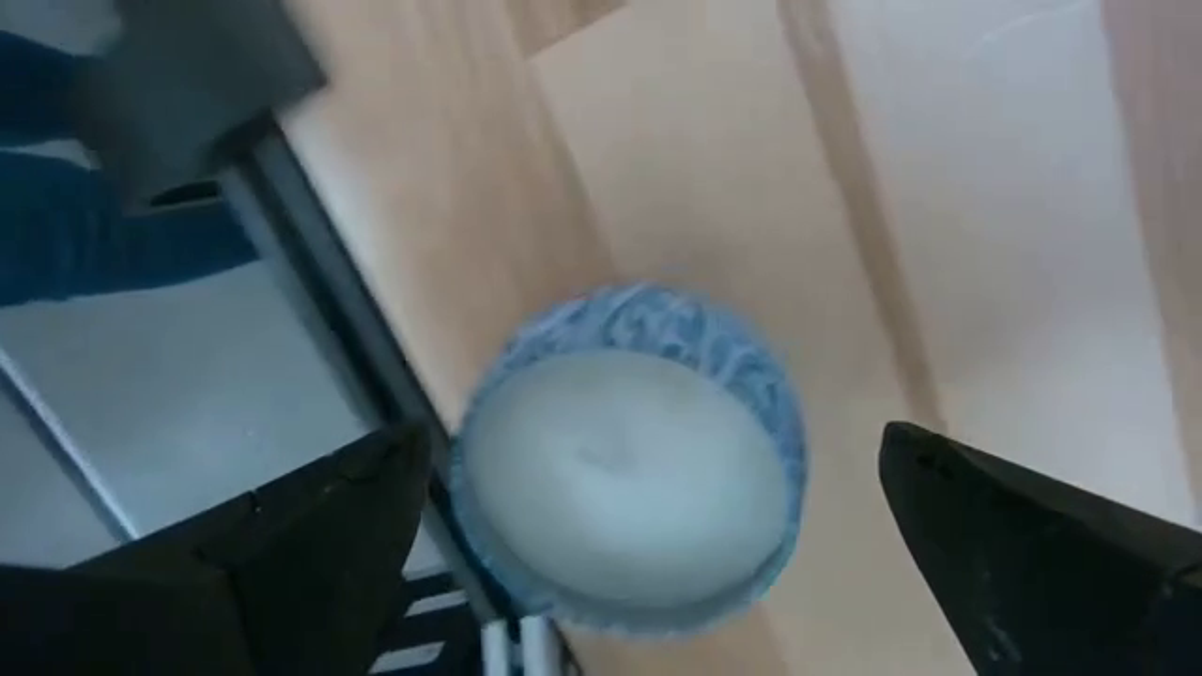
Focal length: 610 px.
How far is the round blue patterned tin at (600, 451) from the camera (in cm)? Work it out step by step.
Real size ≈ 5.5 cm
Opposite edges: (464, 424), (803, 492)
Size in the image = sqrt((803 - 464)^2 + (492 - 424)^2) = 346 px
Distance = focal length * real size / size in the image = 610 * 5.5 / 346 = 9.7 cm
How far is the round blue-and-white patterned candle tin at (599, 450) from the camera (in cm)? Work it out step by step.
Real size ≈ 5.5 cm
Opposite edges: (465, 418), (801, 499)
Size in the image = sqrt((801 - 465)^2 + (499 - 418)^2) = 346 px
Distance = focal length * real size / size in the image = 610 * 5.5 / 346 = 9.7 cm
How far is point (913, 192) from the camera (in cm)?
10.7
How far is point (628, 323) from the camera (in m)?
0.091
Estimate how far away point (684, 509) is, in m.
0.096
